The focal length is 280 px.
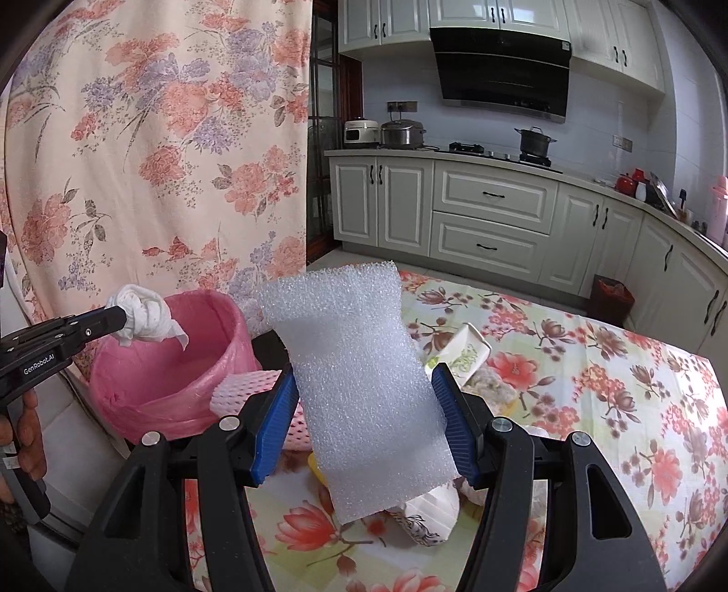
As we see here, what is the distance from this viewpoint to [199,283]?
18.64 inches

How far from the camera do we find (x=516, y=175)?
50.14 inches

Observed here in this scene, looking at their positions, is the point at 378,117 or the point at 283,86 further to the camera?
the point at 378,117

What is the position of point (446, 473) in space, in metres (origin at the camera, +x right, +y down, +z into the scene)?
(0.031, 0.065, 0.089)

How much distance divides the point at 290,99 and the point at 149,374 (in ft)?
2.115

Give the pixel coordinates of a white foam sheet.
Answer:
[359,387]

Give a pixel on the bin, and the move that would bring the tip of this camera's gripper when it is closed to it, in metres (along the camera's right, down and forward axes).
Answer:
(181, 364), offset (-0.327, 0.076, 0.282)

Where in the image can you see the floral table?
(637, 410)

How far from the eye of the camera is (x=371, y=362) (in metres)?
0.107

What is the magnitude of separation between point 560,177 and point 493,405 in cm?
147.6

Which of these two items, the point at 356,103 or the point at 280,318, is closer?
the point at 280,318

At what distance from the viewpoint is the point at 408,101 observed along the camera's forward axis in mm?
1781

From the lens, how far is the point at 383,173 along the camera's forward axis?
166.7cm

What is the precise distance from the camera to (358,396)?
101mm

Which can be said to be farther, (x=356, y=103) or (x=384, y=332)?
(x=356, y=103)

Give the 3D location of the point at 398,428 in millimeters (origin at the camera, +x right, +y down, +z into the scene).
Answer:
(12, 46, 95)

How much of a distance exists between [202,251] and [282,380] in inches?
18.33

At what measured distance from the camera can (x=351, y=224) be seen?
6.531 ft

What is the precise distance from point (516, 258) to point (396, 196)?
841mm

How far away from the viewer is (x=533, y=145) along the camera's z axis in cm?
128.7
